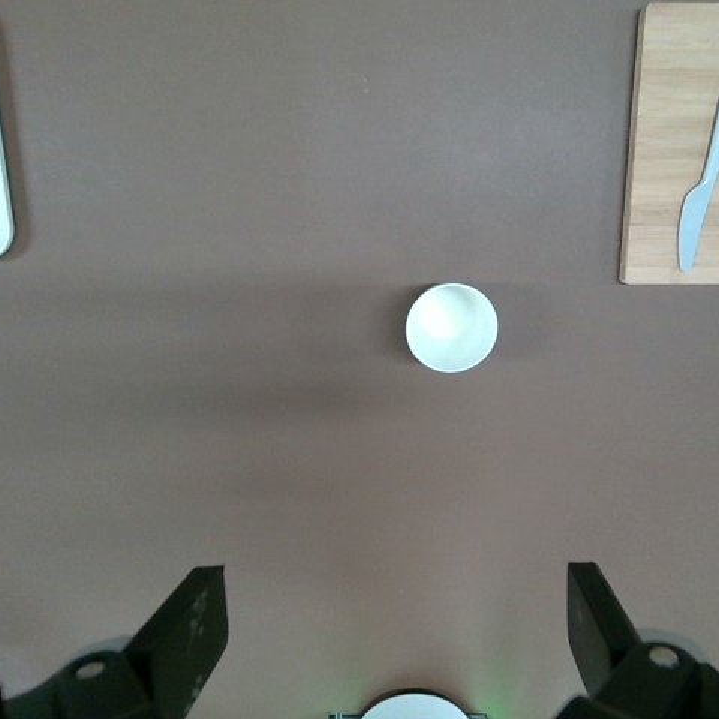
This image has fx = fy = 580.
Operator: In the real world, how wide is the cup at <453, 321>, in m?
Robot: Probably around 0.082 m.
